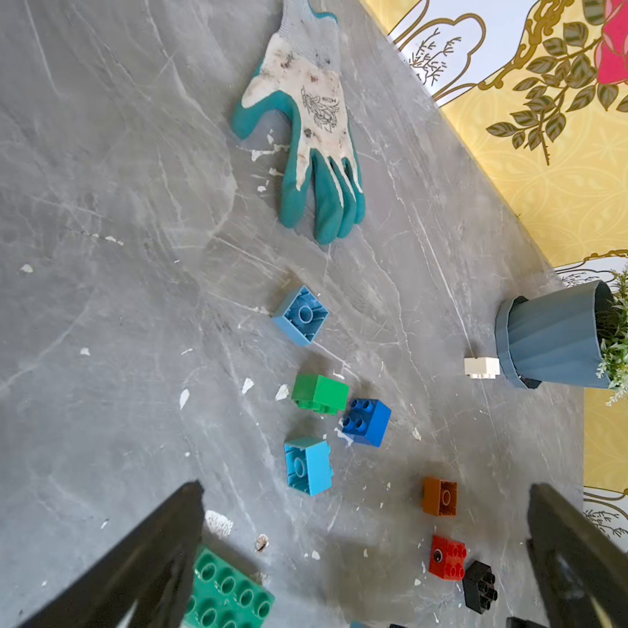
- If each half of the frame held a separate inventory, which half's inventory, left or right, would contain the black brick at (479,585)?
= right
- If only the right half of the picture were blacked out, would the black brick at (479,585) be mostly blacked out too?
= yes
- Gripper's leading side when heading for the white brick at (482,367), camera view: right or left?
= right
